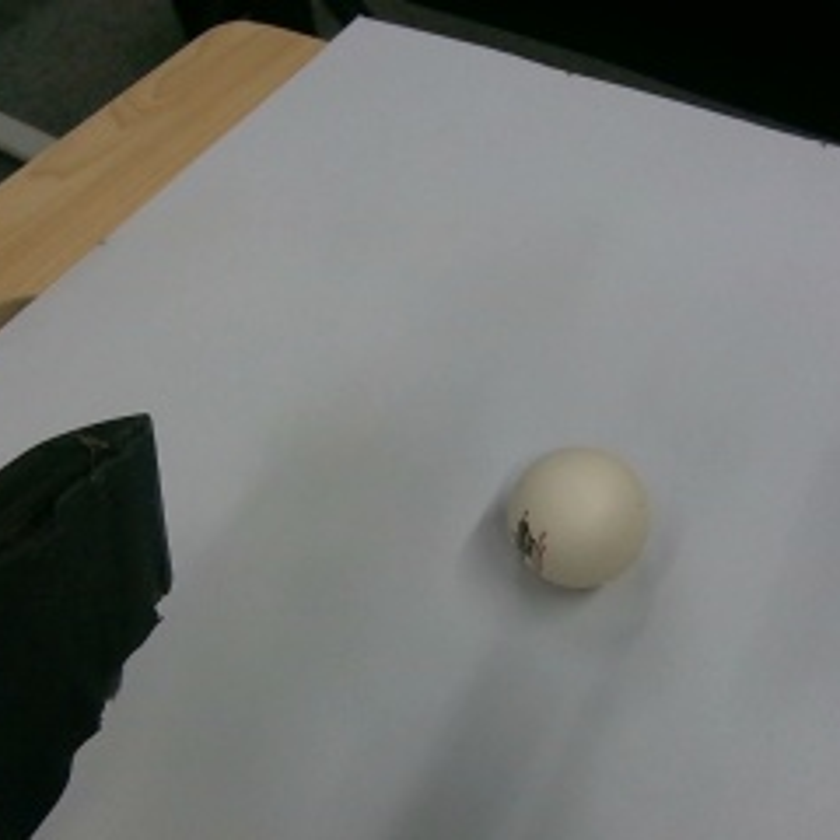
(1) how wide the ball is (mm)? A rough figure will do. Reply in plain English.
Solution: To fit around the ball, the fingers should spread 40 millimeters.
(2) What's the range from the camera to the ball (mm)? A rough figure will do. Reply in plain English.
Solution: Looking through the camera, the ball is about 203 millimeters away.
